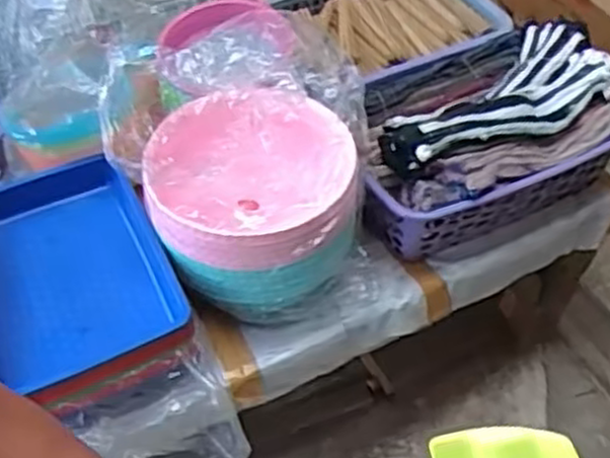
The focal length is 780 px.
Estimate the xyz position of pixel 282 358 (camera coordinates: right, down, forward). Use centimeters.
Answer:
(-3.2, 18.2, 111.0)

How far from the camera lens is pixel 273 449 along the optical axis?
1.48 meters

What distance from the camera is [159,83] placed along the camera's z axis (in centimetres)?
106.9

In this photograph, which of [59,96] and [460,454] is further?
[59,96]

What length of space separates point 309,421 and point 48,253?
654mm

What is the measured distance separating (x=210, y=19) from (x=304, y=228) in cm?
44.6

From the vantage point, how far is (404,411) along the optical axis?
148.1cm

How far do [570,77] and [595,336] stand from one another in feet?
2.32

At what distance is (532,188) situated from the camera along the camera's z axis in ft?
3.74

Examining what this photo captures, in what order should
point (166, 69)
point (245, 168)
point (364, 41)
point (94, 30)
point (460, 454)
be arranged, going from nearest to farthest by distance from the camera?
point (460, 454), point (166, 69), point (245, 168), point (94, 30), point (364, 41)

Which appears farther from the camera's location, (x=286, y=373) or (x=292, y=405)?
(x=292, y=405)

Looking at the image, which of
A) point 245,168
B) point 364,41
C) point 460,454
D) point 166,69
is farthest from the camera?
point 364,41

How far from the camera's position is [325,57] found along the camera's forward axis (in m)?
1.13

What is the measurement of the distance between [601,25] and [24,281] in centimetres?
141.8

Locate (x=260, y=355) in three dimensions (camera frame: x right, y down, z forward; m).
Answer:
(-0.063, 0.178, 1.113)

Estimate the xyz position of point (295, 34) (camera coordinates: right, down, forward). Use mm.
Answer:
(-14, -274, 1090)

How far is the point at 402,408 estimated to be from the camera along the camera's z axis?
1.48 m

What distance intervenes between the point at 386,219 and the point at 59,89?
19.62 inches

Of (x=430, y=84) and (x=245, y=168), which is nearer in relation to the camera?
(x=245, y=168)

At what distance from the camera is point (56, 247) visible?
3.582 feet

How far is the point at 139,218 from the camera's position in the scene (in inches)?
43.15

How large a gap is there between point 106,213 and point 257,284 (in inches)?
10.21

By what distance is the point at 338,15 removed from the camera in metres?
1.42
